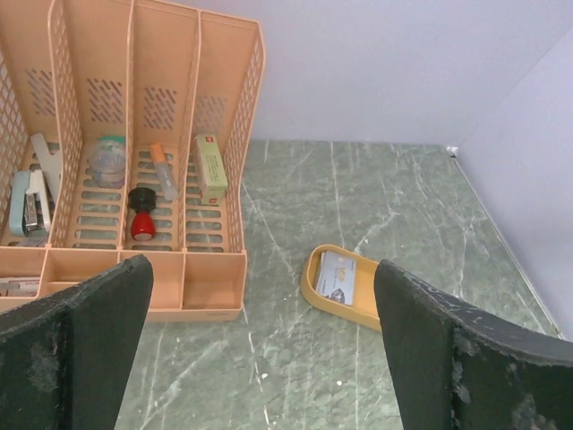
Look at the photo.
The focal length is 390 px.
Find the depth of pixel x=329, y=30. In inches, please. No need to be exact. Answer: about 25 inches
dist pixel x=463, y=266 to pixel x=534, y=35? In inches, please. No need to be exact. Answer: about 18 inches
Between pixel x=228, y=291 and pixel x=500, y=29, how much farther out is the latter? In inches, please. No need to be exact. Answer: about 5 inches
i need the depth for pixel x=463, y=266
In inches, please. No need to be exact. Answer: about 30 inches
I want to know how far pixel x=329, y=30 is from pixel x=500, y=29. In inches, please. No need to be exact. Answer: about 13 inches
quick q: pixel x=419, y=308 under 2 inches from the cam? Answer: no
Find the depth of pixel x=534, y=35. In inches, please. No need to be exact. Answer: about 30 inches
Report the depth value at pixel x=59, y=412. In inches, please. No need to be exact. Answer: about 3 inches
